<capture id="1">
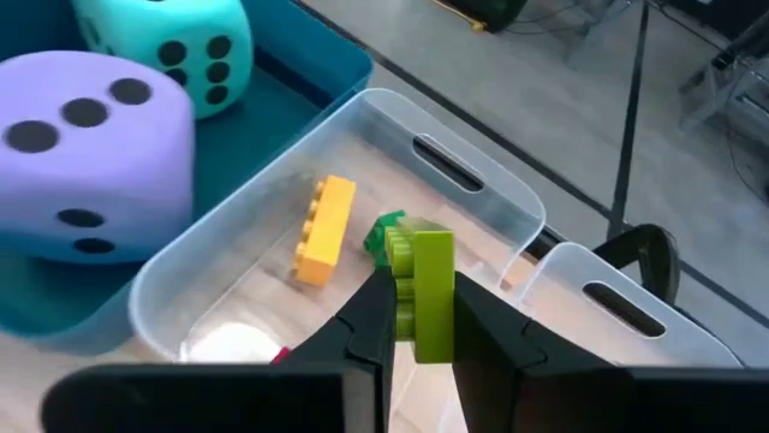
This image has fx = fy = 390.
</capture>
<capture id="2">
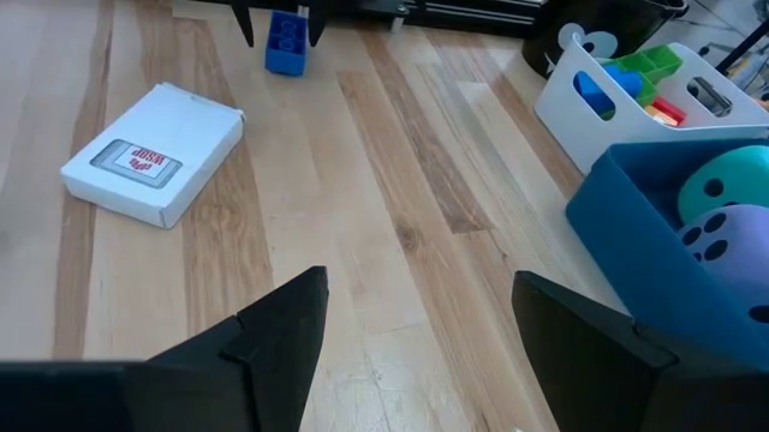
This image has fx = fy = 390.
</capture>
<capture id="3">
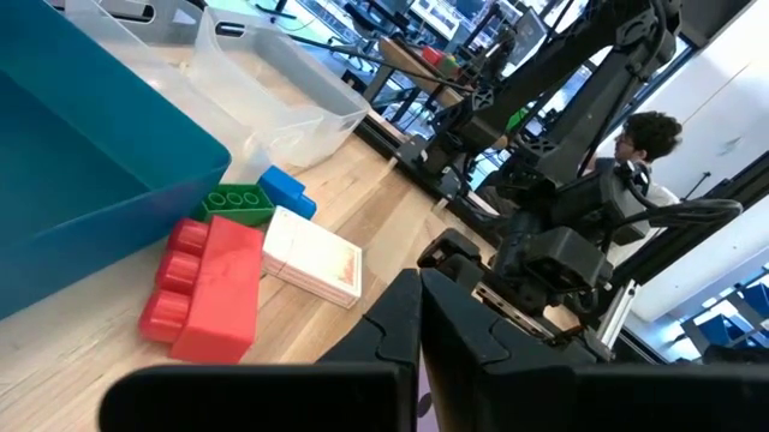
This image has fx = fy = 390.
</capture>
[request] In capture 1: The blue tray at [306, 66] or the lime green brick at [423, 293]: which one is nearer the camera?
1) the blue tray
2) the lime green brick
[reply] 2)
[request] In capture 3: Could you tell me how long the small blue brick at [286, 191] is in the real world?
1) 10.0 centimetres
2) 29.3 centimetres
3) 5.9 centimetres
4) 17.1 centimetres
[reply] 3)
